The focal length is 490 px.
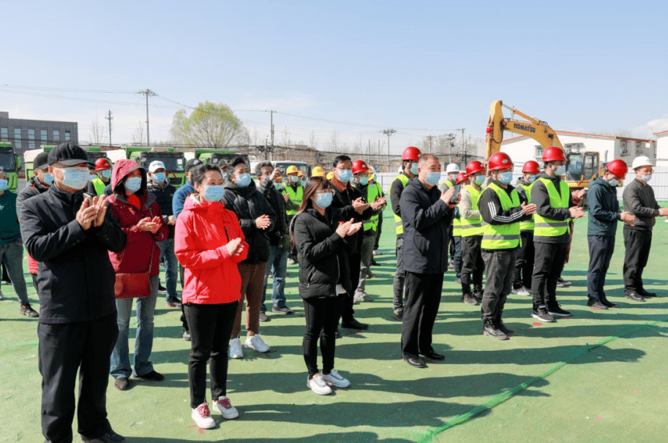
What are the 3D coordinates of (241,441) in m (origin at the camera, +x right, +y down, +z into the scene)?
(-0.60, 1.41, 3.13)

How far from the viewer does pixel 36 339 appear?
16.9 feet

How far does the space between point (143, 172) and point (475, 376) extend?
10.6 ft

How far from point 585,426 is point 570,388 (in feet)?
2.10

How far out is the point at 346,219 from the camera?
5.22 metres

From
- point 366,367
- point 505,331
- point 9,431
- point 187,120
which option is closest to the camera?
point 9,431

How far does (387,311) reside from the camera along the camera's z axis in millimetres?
6301

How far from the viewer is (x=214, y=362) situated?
343 centimetres

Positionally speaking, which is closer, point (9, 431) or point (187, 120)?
point (9, 431)

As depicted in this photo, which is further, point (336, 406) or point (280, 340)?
point (280, 340)

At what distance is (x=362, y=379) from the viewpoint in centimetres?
409

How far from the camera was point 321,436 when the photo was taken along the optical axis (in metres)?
3.17

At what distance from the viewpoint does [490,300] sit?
5141 millimetres

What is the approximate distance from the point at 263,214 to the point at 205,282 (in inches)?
66.8

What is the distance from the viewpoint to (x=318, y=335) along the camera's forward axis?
3.80 meters

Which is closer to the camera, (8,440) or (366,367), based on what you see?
(8,440)

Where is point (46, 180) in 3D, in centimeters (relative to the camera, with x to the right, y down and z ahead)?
(-193, -27, 328)

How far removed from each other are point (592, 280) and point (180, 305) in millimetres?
5475

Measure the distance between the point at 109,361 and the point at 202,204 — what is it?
115cm

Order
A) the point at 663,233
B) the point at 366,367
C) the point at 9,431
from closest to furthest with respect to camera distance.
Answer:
1. the point at 9,431
2. the point at 366,367
3. the point at 663,233

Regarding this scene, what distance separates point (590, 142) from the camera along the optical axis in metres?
41.8

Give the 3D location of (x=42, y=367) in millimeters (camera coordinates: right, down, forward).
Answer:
(-1687, 844, 2816)

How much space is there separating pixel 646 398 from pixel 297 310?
3888mm
